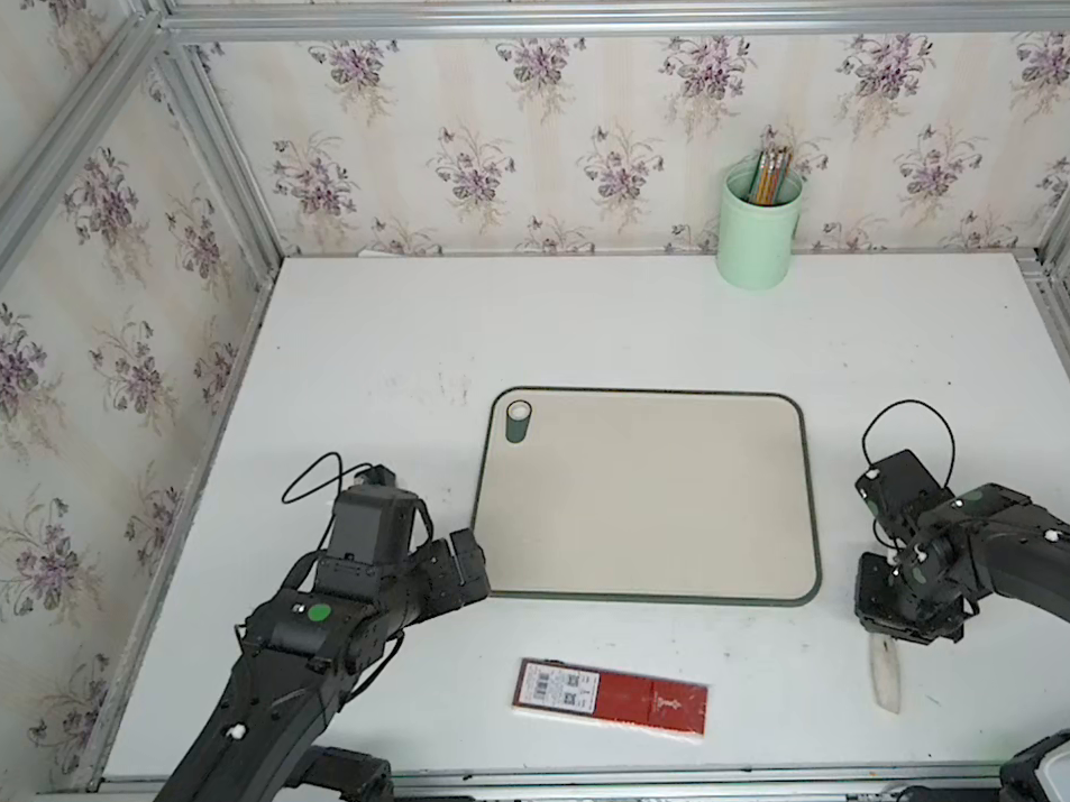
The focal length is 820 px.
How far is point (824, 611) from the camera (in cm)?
89.2
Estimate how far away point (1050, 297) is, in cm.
121.6
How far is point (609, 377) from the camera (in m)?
1.091
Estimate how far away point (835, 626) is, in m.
0.879
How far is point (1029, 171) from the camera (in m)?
1.178
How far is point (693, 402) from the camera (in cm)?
105.7
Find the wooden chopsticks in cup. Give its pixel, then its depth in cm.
(771, 165), 110.6 cm
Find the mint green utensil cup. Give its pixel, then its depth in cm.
(756, 240), 114.0 cm
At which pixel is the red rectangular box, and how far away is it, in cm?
(649, 701), 81.2 cm
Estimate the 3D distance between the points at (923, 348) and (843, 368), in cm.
11.9
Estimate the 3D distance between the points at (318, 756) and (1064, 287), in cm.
116.9
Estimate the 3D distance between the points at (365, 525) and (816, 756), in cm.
49.2
